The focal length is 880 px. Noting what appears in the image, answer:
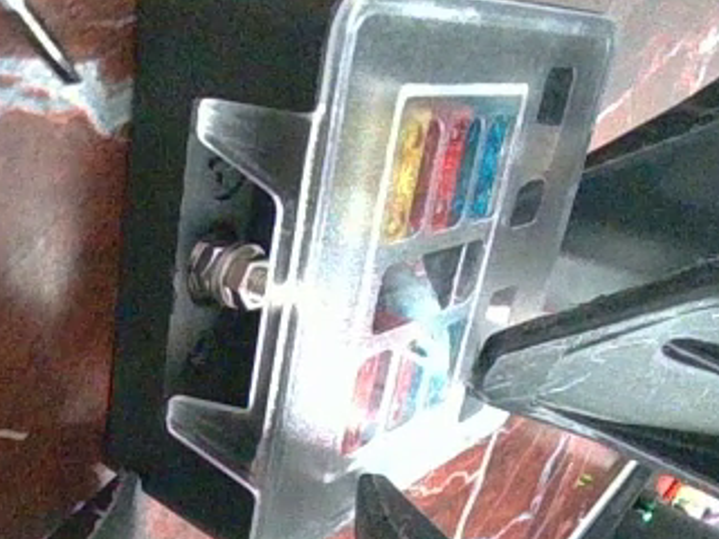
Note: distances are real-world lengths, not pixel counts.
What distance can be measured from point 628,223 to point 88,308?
0.117 m

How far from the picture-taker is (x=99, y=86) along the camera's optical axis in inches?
4.71

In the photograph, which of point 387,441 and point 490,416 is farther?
point 490,416

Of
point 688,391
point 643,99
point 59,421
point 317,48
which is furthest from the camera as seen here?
point 643,99

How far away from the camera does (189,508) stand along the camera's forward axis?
0.423ft

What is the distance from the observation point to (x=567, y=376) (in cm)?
17.1

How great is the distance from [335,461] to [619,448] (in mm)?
71

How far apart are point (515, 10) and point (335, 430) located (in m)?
0.066

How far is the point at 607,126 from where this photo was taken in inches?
11.29

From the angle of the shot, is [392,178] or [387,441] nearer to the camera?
[392,178]

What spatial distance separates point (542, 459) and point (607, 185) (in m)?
0.188

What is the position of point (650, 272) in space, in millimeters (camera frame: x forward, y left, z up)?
(198, -62, -1)

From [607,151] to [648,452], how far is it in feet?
0.206

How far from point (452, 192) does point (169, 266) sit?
45mm

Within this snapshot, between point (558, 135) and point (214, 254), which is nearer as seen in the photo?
point (214, 254)

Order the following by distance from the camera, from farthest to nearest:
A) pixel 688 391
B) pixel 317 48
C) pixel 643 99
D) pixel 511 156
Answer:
1. pixel 643 99
2. pixel 688 391
3. pixel 511 156
4. pixel 317 48

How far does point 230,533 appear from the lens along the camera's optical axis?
0.125m

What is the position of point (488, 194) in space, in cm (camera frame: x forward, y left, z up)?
(14.9, -2.1, 1.2)

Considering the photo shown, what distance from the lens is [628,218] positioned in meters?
0.194

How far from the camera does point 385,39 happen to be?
4.34 inches

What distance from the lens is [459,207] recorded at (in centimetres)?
14.2

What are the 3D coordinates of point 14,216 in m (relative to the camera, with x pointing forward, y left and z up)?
(0.113, 0.046, 0.007)

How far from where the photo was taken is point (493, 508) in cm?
32.5
